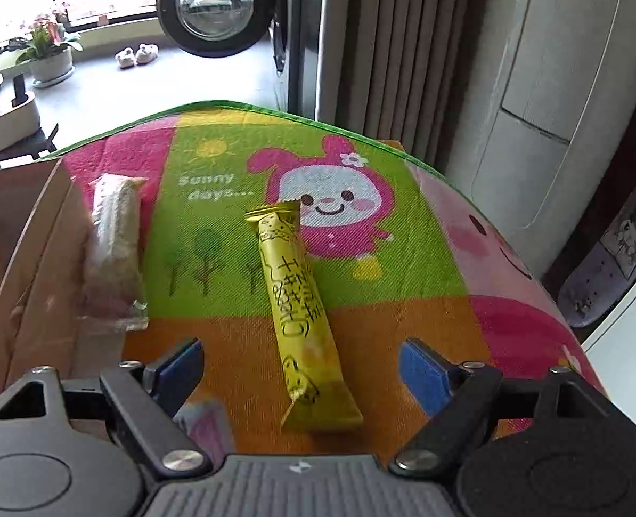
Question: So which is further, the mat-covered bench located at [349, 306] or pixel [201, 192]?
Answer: Pixel [201, 192]

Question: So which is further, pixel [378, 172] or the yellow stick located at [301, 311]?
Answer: Pixel [378, 172]

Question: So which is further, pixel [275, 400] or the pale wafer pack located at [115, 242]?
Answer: The pale wafer pack located at [115, 242]

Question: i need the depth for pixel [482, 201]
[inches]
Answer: About 28.7 in

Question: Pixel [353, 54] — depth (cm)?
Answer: About 69.5 cm

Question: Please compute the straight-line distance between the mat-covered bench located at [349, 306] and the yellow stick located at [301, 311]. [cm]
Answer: About 3.5 cm

